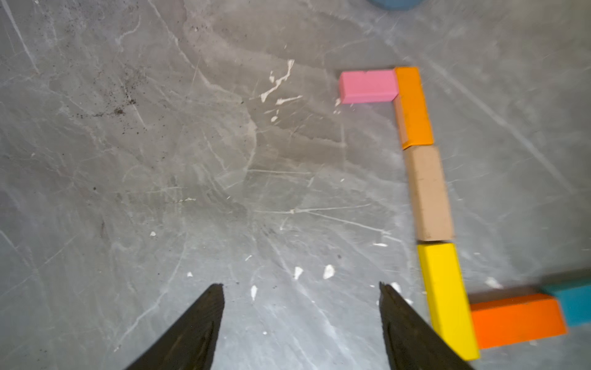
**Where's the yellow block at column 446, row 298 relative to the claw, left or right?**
Right.

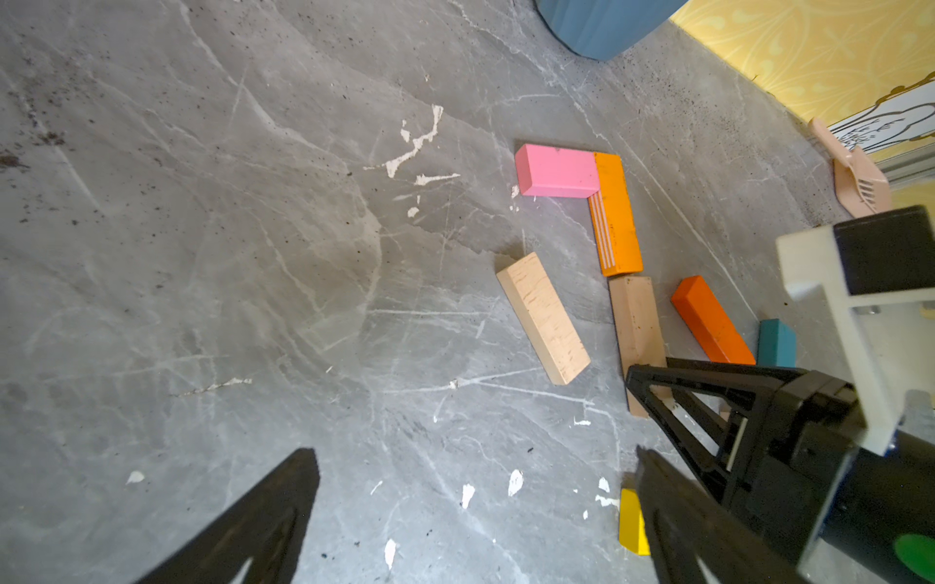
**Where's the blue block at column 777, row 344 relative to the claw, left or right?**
Right.

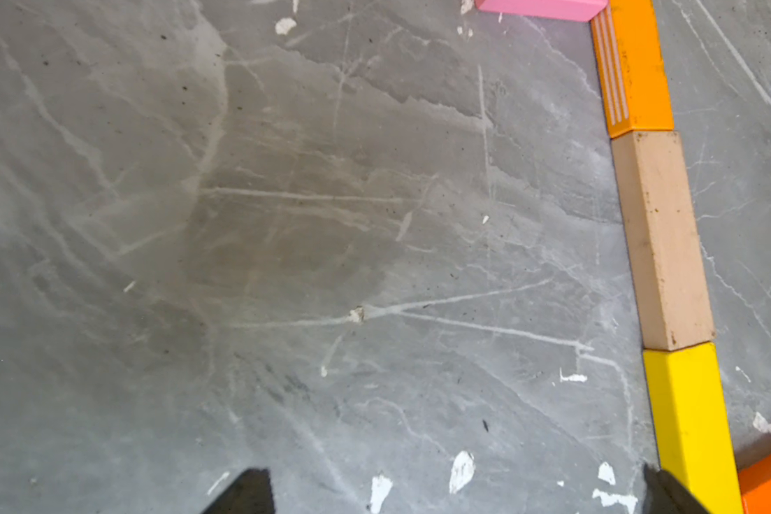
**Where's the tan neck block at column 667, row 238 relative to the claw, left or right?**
Right.

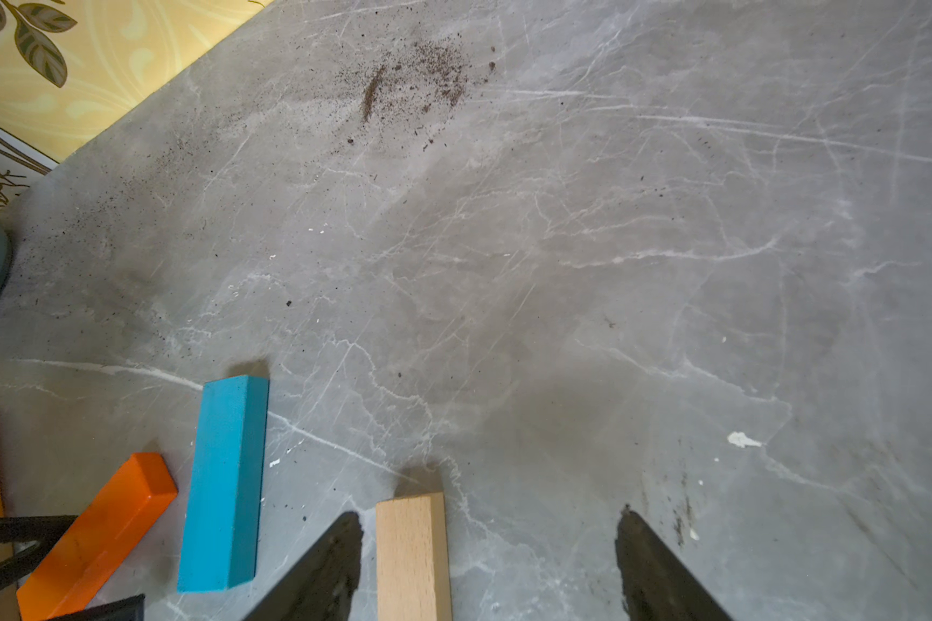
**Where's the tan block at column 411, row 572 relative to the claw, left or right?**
Left.

